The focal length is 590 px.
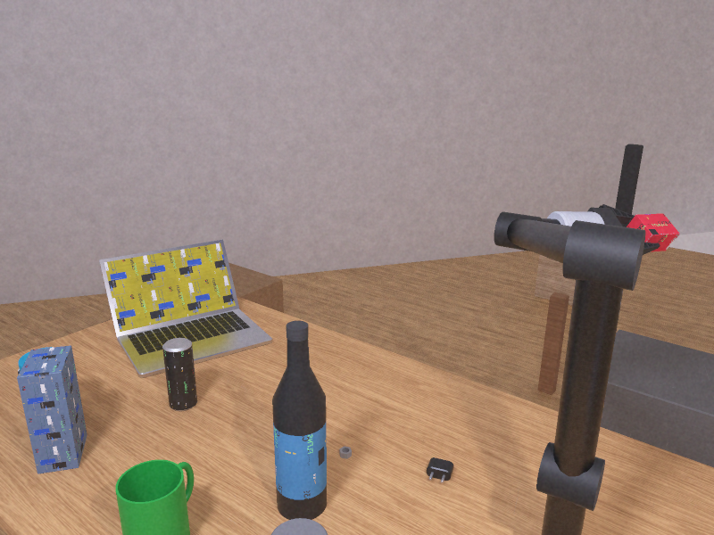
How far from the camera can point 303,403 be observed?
0.811 metres

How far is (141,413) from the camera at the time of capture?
1128 millimetres

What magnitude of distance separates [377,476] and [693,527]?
1.546 feet

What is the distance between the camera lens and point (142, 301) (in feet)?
4.721

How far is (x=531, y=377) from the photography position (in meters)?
2.804

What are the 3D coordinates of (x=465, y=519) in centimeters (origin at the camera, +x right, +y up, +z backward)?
(16.1, -37.4, -88.1)

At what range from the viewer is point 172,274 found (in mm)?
1486

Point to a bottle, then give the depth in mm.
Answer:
[300,432], 820 mm

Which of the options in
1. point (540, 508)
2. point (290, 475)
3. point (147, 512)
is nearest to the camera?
point (147, 512)

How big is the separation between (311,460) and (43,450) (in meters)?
0.452

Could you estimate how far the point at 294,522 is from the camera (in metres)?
0.744

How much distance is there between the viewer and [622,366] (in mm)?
1735

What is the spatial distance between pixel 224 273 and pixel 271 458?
0.659 meters

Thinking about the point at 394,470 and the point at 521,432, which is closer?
the point at 394,470

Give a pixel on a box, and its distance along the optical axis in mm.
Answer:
(53, 408), 933 mm

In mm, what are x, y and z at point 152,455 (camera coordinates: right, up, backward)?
(-349, -320, -1012)

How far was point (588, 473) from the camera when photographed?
2.172 feet

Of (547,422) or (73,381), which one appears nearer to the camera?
(73,381)

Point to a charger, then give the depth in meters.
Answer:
(440, 469), 0.955 meters

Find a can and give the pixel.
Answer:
(179, 374)

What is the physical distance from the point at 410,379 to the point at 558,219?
0.462 metres
